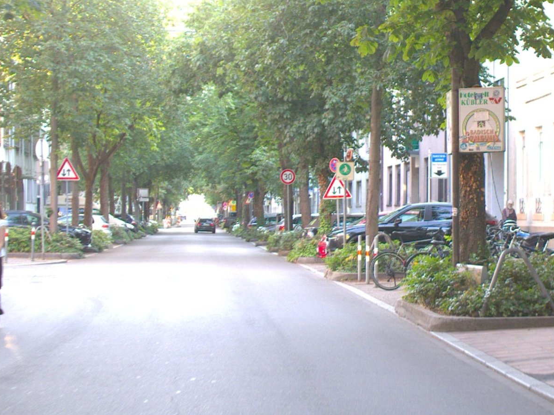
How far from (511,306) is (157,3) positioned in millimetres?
33372

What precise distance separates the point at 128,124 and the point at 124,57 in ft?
30.3

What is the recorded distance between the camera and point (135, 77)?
163ft

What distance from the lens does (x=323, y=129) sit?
45850 mm

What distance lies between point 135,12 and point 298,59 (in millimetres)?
18325

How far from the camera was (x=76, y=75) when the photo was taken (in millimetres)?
48324

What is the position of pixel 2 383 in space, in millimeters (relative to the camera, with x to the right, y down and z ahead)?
(-2415, 1537, 14055)

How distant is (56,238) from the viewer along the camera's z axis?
50.8 metres

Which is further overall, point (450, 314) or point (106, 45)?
point (106, 45)

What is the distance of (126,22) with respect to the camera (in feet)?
167

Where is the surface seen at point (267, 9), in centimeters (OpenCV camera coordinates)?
(-19, -421, 3412)

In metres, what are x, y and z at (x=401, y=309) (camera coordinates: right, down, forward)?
(1.94, 1.59, 24.79)

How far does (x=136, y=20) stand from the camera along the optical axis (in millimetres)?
49942

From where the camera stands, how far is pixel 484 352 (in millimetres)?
17374

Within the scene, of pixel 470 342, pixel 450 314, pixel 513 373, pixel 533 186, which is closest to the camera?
pixel 513 373

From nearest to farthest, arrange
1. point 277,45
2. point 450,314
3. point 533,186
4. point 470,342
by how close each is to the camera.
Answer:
1. point 470,342
2. point 450,314
3. point 277,45
4. point 533,186

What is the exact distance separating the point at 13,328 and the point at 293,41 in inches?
519

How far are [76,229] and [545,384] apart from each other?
3813cm

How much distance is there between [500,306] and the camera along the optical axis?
19926 millimetres

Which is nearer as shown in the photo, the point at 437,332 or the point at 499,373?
the point at 499,373

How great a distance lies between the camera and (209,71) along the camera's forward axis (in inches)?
1841

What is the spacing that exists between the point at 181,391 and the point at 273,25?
19.6 meters
